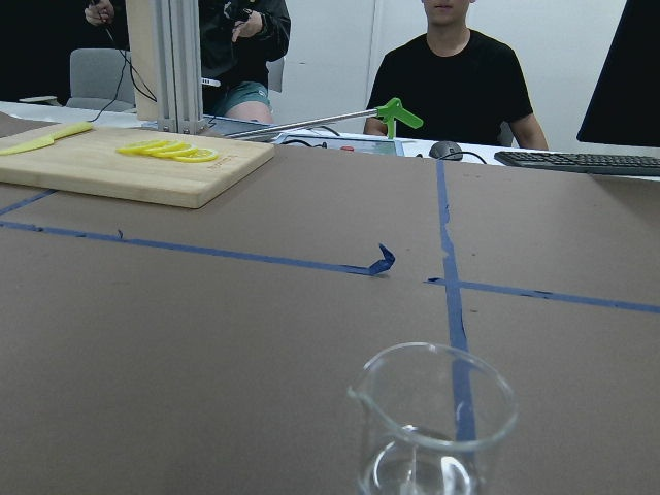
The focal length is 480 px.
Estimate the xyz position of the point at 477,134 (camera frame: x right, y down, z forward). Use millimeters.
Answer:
(498, -378, 1619)

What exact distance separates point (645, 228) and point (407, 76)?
126.5cm

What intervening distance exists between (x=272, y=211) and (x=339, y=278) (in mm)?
146

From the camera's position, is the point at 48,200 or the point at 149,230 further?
the point at 48,200

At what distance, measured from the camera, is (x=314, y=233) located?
1.401 feet

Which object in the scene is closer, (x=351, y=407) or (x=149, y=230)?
(x=351, y=407)

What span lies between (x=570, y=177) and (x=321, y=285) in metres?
0.48

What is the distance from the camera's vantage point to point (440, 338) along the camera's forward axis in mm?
289

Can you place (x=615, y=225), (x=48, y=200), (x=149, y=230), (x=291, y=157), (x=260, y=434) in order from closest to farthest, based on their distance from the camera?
(x=260, y=434)
(x=149, y=230)
(x=48, y=200)
(x=615, y=225)
(x=291, y=157)

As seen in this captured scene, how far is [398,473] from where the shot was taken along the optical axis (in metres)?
0.20

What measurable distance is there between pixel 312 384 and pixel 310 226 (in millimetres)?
216

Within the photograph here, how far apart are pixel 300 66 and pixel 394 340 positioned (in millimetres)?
2503

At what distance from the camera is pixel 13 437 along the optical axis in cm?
20.2

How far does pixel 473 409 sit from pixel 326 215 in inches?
10.77

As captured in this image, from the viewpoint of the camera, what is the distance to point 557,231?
0.47m

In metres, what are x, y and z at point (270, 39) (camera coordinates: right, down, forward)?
(-0.220, -0.749, 1.730)

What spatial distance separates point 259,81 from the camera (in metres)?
1.79

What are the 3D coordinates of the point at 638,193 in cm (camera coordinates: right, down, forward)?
(39.7, -6.8, 61.4)

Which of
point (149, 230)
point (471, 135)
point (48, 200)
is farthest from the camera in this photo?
point (471, 135)

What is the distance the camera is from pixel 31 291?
0.31m

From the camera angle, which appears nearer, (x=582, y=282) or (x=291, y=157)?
(x=582, y=282)

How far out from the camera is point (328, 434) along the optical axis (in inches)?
8.46

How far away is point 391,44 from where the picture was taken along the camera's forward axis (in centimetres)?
244.0
